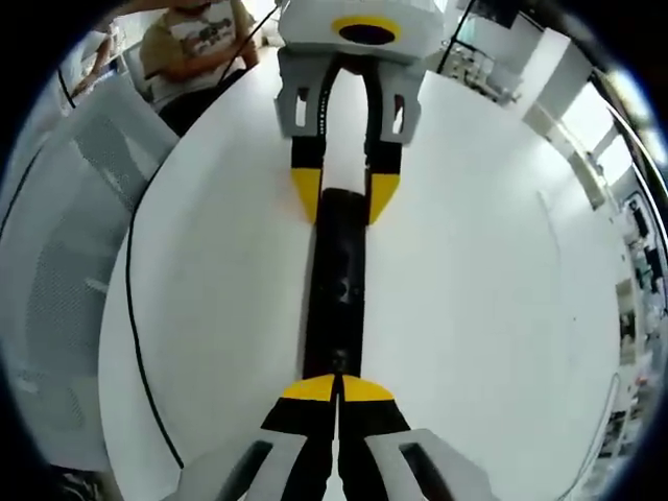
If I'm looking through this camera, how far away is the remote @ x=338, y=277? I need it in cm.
about 14.3 cm
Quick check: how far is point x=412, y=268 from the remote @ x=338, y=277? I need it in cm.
about 6.7 cm
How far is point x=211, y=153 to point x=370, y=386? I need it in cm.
about 26.0 cm
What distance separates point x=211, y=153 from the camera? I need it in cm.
about 19.5 cm
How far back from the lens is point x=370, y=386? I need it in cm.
about 8.7 cm
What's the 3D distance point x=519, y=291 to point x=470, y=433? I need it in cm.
about 15.5 cm
